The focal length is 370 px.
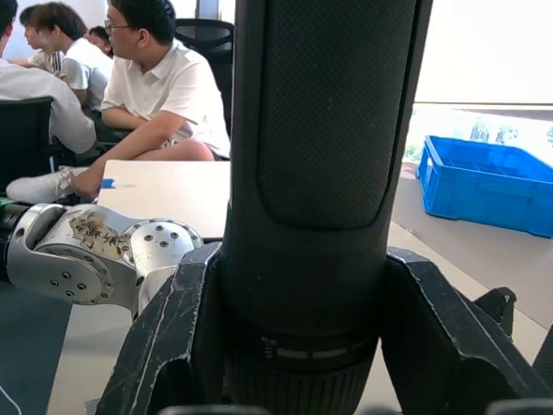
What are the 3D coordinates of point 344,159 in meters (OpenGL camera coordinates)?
(0.011, 0.008, -0.062)

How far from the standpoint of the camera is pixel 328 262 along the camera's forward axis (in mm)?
69

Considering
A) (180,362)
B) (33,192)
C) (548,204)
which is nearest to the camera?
(180,362)

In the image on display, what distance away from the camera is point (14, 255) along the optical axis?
22.5 centimetres

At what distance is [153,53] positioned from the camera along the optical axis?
1224 millimetres

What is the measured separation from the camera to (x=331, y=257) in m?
0.068

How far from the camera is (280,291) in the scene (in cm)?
7.1

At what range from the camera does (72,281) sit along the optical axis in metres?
0.228

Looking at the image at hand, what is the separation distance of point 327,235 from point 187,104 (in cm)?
124.5

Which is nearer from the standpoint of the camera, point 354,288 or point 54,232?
point 354,288

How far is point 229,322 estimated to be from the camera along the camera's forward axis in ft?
0.263

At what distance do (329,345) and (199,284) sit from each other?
0.097 feet

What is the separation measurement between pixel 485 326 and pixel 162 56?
137.2 centimetres

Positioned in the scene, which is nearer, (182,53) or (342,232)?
(342,232)

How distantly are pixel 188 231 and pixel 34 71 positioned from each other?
1.111 metres

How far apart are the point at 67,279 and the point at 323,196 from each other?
22.1 centimetres

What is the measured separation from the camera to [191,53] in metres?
1.272

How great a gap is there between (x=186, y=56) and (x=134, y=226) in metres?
1.155

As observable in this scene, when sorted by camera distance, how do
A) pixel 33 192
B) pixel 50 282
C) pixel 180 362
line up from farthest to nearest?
pixel 33 192
pixel 50 282
pixel 180 362

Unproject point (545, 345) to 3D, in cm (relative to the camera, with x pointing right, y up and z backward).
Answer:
(9.4, -4.8, -12.6)

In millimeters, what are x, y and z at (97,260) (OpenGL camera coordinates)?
(-110, -33, -224)

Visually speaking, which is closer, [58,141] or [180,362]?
[180,362]

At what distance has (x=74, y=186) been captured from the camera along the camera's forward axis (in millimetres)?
1126
